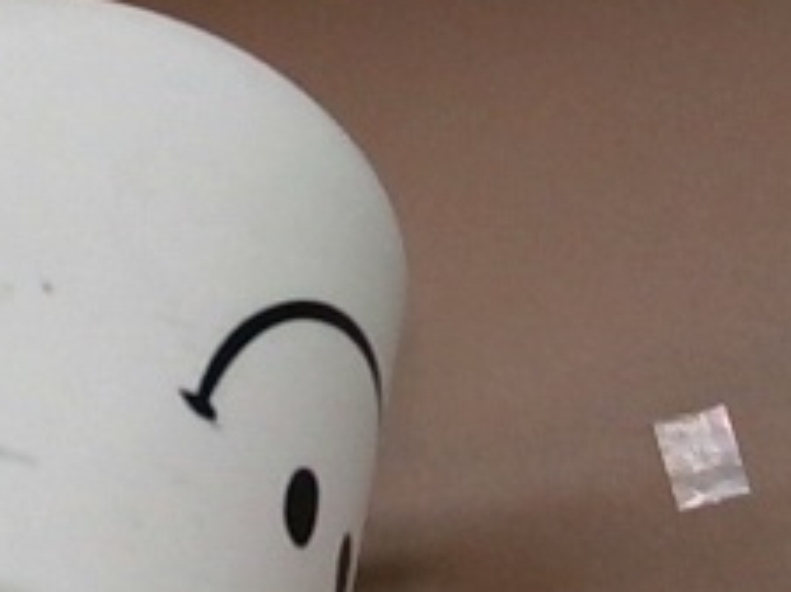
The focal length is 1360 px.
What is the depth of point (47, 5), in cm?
15.3
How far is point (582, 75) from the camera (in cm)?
49.0
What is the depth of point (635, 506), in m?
0.443
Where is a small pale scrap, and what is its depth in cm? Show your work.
Pixel: (701, 450)
Edge pixels: (689, 416), (716, 503)
Apparent size = √((716 - 689)² + (503 - 416)²) = 91 px
Actual size ≈ 2.9 cm
Depth = focal length × actual size / apparent size = 1360 × 2.9 / 91 = 43.3 cm
